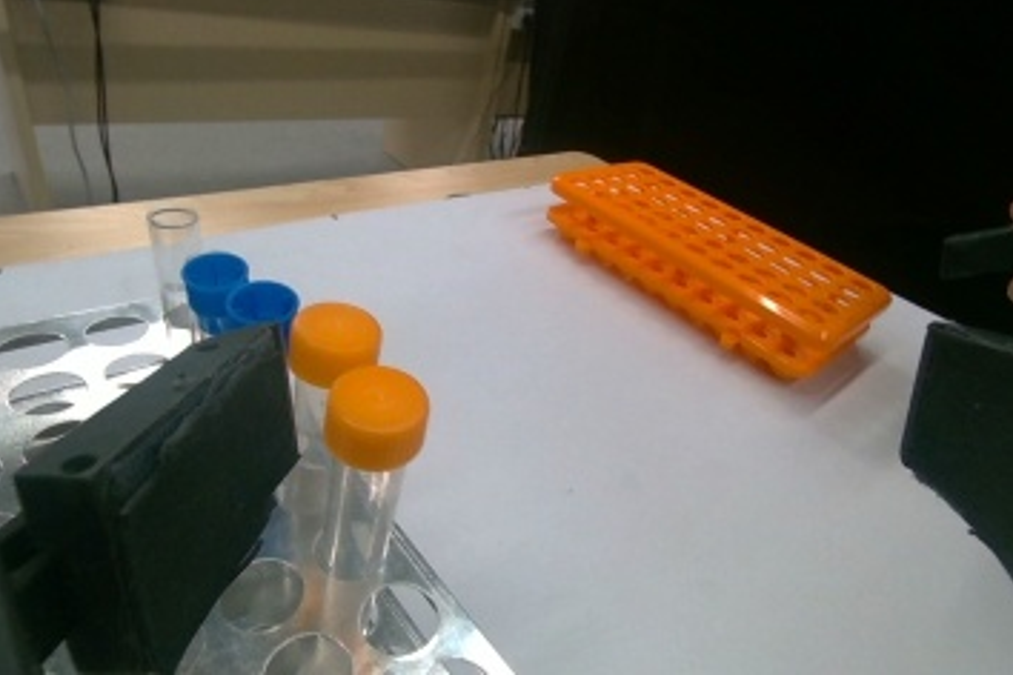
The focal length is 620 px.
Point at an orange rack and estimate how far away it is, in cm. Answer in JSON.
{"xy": [788, 307], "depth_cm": 39.0}
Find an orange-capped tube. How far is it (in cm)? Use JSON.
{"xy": [379, 410], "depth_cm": 12.6}
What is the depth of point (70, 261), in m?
0.352
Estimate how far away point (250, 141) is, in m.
2.148
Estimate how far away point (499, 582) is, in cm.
24.5
